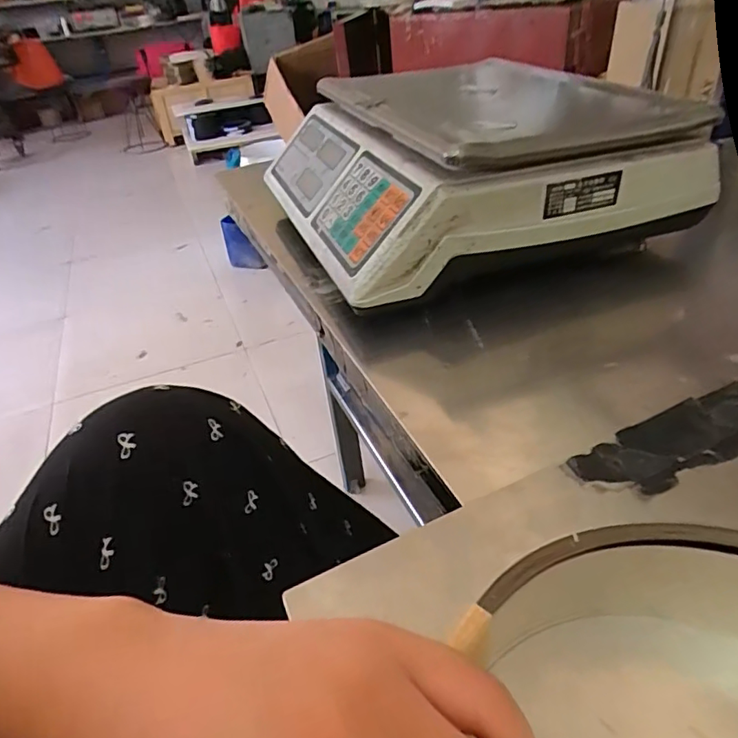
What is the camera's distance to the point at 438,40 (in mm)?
1161

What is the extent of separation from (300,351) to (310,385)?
120mm

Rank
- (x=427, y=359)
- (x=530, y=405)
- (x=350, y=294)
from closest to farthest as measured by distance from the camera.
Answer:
1. (x=350, y=294)
2. (x=427, y=359)
3. (x=530, y=405)

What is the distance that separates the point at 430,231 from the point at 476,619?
0.26 metres

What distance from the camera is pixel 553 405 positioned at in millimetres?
505

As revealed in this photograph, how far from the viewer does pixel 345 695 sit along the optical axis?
0.14 meters

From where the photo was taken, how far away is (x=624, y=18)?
918mm

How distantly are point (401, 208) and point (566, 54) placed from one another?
0.82 meters

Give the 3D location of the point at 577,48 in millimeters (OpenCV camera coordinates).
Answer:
(374, -576, 967)

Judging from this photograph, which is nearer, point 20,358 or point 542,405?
point 542,405

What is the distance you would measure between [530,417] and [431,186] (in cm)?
24.4

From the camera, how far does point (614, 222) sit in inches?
16.76

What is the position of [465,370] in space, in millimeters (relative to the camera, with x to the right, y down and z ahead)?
(83, 1, 467)

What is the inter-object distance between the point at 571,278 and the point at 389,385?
17.9 centimetres

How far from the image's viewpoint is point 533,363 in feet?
1.57

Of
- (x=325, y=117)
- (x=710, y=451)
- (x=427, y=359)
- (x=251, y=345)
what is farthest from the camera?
(x=251, y=345)

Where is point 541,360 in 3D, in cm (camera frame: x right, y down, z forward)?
(15.1, -0.8, 47.9)

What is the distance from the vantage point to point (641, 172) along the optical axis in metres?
0.41

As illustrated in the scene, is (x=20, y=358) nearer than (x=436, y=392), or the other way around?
(x=436, y=392)

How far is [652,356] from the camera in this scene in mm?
525

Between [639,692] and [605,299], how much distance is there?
0.34m

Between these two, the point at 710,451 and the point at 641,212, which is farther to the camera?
the point at 641,212

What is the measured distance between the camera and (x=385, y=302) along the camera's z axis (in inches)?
15.54
